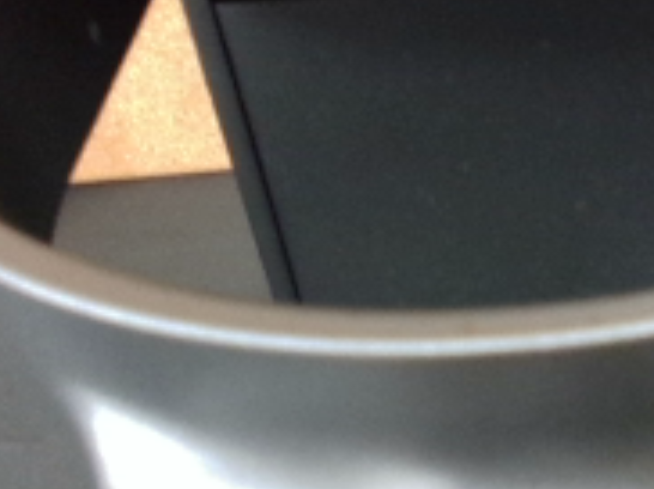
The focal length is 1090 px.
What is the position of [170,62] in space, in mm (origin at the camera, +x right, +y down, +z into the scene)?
(-75, -88, 551)

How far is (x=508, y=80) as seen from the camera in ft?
0.600

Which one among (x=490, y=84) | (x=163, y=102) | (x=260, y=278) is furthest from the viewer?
(x=163, y=102)

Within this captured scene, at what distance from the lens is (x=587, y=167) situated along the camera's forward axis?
0.191 m

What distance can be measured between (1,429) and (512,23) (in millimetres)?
341

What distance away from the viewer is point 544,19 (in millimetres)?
175

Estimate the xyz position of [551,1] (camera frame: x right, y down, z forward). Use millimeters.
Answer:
(35, -38, 173)

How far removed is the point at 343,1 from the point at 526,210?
1.99 inches

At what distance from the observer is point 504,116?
187 millimetres

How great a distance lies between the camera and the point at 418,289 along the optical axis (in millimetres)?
213

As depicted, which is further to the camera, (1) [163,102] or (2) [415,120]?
(1) [163,102]

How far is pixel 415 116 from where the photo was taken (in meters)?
0.190

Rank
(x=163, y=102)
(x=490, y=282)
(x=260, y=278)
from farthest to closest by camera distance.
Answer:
(x=163, y=102) > (x=260, y=278) > (x=490, y=282)

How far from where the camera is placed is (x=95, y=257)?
554 mm

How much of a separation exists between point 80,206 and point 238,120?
41.7cm

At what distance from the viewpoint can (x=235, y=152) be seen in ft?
0.656

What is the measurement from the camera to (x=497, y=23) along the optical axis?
0.581 feet

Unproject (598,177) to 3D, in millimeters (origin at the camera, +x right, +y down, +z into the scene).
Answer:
(48, -12, 192)

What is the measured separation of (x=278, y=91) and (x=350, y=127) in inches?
0.54

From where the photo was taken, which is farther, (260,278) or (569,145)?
(260,278)

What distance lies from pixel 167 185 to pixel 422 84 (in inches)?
16.50

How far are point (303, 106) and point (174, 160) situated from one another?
0.404m

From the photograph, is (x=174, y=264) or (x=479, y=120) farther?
(x=174, y=264)
